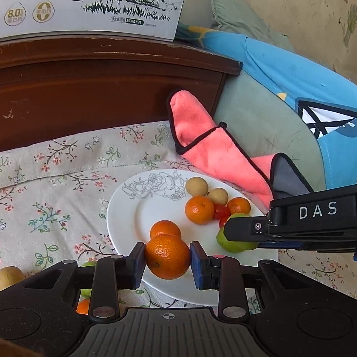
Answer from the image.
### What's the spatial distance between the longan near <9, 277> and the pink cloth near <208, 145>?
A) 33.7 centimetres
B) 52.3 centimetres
A

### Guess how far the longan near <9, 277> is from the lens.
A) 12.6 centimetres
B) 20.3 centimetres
A

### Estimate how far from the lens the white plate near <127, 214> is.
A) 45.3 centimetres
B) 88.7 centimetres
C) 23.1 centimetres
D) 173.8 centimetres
C

